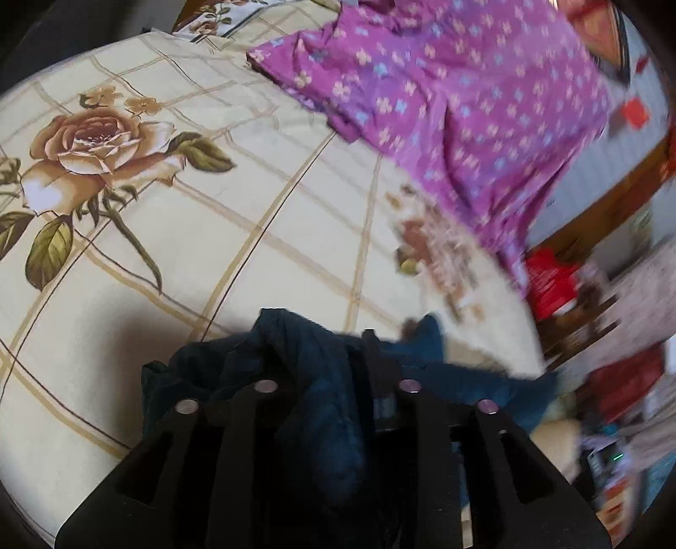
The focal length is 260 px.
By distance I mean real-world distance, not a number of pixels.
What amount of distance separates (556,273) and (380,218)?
130.3 cm

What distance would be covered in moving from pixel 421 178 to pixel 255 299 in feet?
2.284

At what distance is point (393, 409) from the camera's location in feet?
0.235

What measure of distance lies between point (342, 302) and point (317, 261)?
45mm

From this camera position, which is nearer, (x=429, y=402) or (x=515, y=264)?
(x=429, y=402)

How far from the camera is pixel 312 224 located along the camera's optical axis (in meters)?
0.267

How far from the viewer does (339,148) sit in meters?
0.418

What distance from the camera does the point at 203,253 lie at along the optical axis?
17.5 cm

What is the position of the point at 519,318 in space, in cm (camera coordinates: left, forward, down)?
(-58.4, 66.5, 13.2)

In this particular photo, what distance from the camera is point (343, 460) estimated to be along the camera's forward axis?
0.200 feet

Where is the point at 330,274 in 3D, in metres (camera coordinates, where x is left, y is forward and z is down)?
(0.004, 0.247, -0.002)

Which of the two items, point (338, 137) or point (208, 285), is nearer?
point (208, 285)

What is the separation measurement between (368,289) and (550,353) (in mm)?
1488

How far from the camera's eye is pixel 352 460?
0.061 meters

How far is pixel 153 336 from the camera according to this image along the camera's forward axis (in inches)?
4.96

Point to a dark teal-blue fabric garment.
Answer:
(303,380)

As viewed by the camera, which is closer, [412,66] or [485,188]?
[412,66]

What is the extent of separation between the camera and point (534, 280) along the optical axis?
3.567 ft
